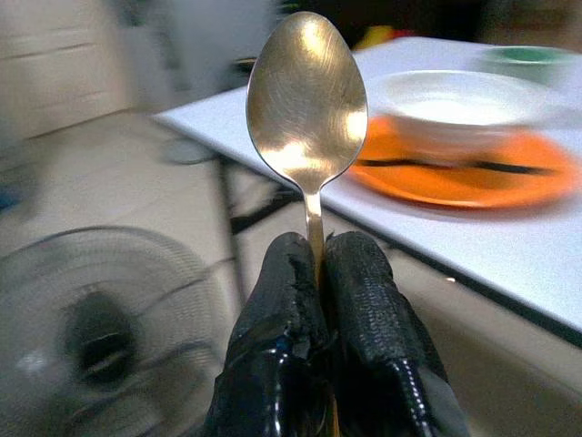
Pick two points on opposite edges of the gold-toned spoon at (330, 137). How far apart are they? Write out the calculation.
Actual size ≈ 3.7 cm
Edge pixels: (268, 165), (368, 121)
Apparent size = √((368 − 268)² + (165 − 121)²) = 109 px
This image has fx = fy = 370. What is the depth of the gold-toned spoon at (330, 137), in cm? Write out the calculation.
Distance = focal length × actual size / apparent size = 370 × 3.7 / 109 = 12.6 cm
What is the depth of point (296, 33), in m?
0.122
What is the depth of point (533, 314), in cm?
22.7
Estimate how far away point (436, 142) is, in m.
0.319
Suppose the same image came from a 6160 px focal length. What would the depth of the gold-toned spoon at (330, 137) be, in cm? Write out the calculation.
Distance = focal length × actual size / apparent size = 6160 × 3.7 / 109 = 209.1 cm
